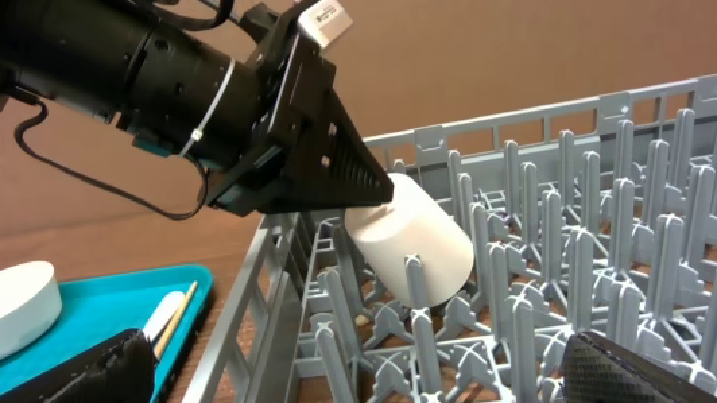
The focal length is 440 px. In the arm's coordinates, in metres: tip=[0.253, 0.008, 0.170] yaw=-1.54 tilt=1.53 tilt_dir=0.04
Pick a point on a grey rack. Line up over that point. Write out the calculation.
Grey rack: pixel (694, 169)
Going straight down, the gripper lands: below the picture
Error right in the picture ≈ 0.224 m
Error up in the picture ≈ 0.215 m
Picture right, in the arm's axes = (cos(yaw), sin(yaw)) = (cos(-1.54), sin(-1.54)) = (0.031, -1.000)
Picture up, in the arm's axes = (-sin(yaw), cos(yaw)) = (1.000, 0.031)
Move = error right · picture right + error up · picture up = 0.224 · (0.031, -1.000) + 0.215 · (1.000, 0.031) = (0.222, -0.217) m
Target = tip + move = (0.253, 0.008) + (0.222, -0.217) = (0.475, -0.209) m
Length of the move = √(0.222² + (-0.217)²) = 0.310 m
Lined up before moving (within 0.02 m)? 0.310 ≥ 0.02, so no
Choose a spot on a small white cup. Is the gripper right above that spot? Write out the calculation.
Small white cup: pixel (404, 228)
Going straight down, the gripper lands: below the picture
Error right in the picture ≈ 0.014 m
Error up in the picture ≈ 0.177 m
Picture right, in the arm's axes = (cos(yaw), sin(yaw)) = (cos(-1.54), sin(-1.54)) = (0.031, -1.000)
Picture up, in the arm's axes = (-sin(yaw), cos(yaw)) = (1.000, 0.031)
Move = error right · picture right + error up · picture up = 0.014 · (0.031, -1.000) + 0.177 · (1.000, 0.031) = (0.177, -0.009) m
Target = tip + move = (0.253, 0.008) + (0.177, -0.009) = (0.430, -0.001) m
Length of the move = √(0.177² + (-0.009)²) = 0.177 m
Lined up (within 0.02 m)? 0.177 ≥ 0.02, so no
